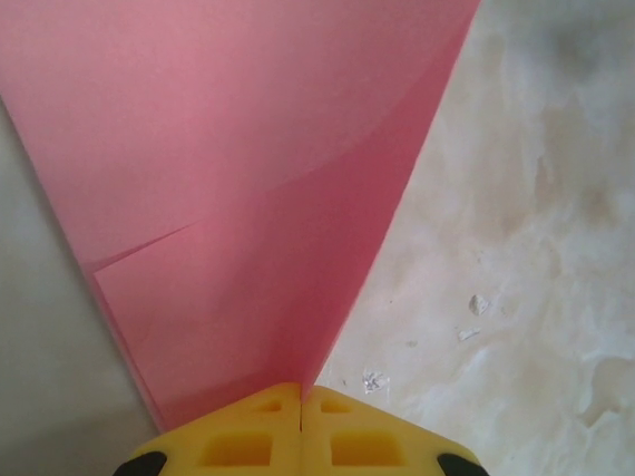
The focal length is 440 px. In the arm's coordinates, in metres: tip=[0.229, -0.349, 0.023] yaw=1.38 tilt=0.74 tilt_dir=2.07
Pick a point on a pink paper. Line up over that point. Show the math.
Pink paper: pixel (222, 128)
Where the gripper would land: (279, 395)
Gap right in the image ≈ -0.014 m
Gap up in the image ≈ 0.058 m
Image right, in the arm's axes = (cos(yaw), sin(yaw)) = (cos(1.38), sin(1.38)) = (0.190, 0.982)
Image up, in the arm's axes = (-sin(yaw), cos(yaw)) = (-0.982, 0.190)
Move = gap right × image right + gap up × image up = -0.014 × (0.190, 0.982) + 0.058 × (-0.982, 0.190) = (-0.060, -0.003) m
Goal = tip + move = (0.229, -0.349) + (-0.060, -0.003) = (0.169, -0.352) m
Distance to move = √((-0.060)² + (-0.003)²) = 0.060 m
Lined up before moving (within 0.02 m)? 0.060 ≥ 0.02, so no
